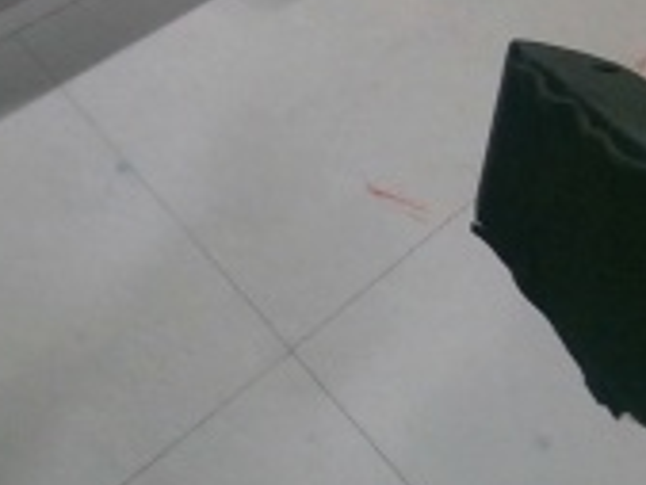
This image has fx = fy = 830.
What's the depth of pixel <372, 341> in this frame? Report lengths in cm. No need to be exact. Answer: ~16 cm
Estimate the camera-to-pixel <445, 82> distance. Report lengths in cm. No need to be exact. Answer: ~20 cm
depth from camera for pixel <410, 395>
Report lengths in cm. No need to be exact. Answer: ~16 cm
